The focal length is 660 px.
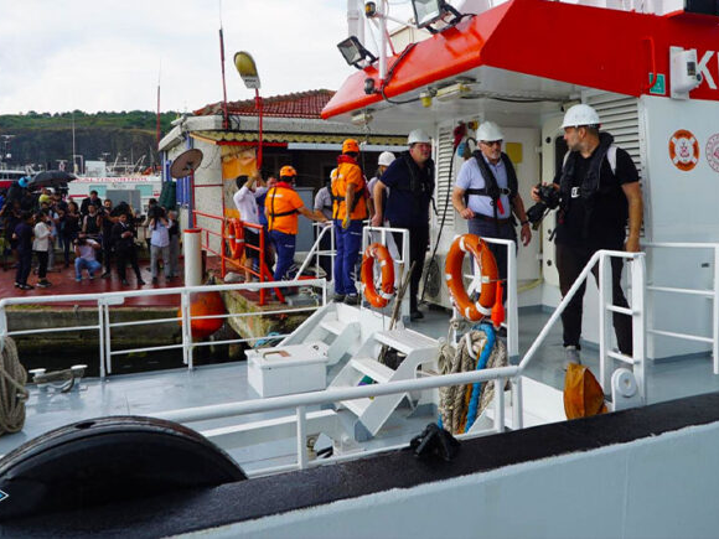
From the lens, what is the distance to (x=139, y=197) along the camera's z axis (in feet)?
91.9

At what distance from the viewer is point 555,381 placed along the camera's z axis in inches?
166

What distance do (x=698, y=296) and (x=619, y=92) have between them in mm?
1641

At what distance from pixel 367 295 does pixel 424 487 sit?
12.8 feet

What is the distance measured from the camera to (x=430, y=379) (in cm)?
278

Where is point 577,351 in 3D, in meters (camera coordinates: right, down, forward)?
(1.49, 0.56, 4.50)

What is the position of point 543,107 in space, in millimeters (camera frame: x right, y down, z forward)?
(1672, -1474, 5955)

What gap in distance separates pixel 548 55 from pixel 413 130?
256 cm

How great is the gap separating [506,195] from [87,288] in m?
10.8

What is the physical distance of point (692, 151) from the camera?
470 cm

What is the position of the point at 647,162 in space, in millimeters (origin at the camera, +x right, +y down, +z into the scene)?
(1996, -738, 4532)

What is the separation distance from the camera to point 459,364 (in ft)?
14.3

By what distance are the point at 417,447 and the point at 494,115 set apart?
4614 mm

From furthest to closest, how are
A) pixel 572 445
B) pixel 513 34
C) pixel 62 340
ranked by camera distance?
pixel 62 340 > pixel 513 34 > pixel 572 445

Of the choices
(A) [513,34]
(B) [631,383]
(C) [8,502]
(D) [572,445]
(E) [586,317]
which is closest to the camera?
(C) [8,502]

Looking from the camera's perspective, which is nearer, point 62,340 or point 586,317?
point 586,317

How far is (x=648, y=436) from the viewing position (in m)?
2.39

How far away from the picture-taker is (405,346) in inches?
194

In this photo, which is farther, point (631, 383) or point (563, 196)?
point (563, 196)

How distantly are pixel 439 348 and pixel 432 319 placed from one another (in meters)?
1.74

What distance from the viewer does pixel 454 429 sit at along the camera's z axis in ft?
14.0

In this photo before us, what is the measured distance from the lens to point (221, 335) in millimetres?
12591

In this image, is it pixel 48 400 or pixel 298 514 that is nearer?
pixel 298 514
